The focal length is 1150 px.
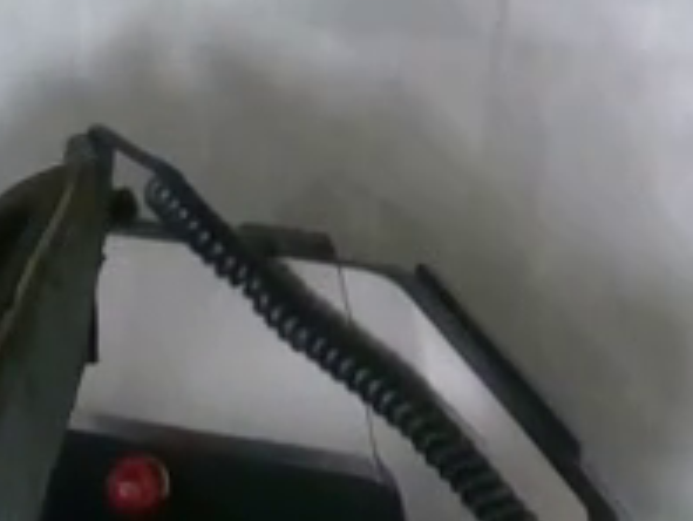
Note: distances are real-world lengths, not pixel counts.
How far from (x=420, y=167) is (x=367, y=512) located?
31.2cm

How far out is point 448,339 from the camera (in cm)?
53.0

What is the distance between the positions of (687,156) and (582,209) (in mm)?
78

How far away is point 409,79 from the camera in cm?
78.4

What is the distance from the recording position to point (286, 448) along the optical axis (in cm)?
54.4

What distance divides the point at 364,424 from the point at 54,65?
0.441m

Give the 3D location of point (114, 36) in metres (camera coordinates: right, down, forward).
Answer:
(-0.166, -0.161, 0.838)

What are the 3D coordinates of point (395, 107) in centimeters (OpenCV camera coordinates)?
(3.4, -10.6, 78.7)

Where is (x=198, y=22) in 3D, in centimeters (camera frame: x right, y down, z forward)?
(-10.4, -16.9, 82.2)

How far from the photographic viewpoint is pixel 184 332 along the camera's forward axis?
1.824 feet

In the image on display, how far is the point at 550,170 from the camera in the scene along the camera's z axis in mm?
761

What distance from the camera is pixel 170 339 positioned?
55.8cm

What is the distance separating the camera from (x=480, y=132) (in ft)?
2.533

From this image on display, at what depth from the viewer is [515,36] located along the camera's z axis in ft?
2.507

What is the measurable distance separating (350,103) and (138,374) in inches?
11.85

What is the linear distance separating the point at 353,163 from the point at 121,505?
31.8 centimetres

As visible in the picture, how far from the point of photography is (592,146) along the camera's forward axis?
75.3cm

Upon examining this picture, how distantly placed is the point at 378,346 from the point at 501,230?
0.263 meters
